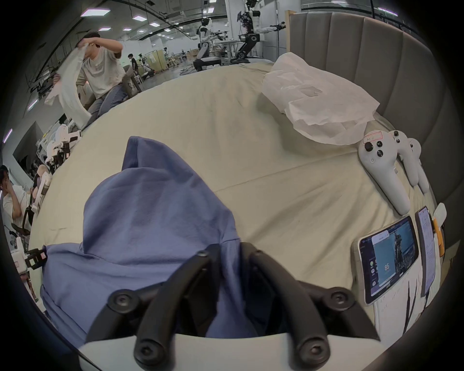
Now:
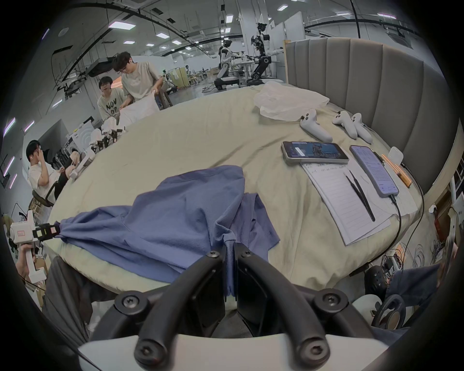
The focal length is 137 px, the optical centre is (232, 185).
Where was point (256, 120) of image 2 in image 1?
[274, 137]
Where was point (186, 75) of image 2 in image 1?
[164, 58]
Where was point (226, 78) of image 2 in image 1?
[207, 58]
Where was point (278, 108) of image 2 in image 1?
[323, 114]
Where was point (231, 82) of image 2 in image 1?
[213, 62]
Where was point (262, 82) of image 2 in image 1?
[249, 61]
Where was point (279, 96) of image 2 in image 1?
[321, 86]
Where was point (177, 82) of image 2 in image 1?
[154, 66]
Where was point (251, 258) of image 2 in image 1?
on the gripper
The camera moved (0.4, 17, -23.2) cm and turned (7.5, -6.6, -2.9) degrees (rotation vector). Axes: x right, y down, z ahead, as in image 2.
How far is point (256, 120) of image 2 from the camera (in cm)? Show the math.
Match in image 1: (274, 137)
Lens distortion: too large to triangulate
Depth by eye ≈ 40.9 cm
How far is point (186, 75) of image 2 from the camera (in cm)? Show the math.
Match in image 1: (164, 58)
Lens distortion: too large to triangulate
Depth by eye ≈ 477.0 cm
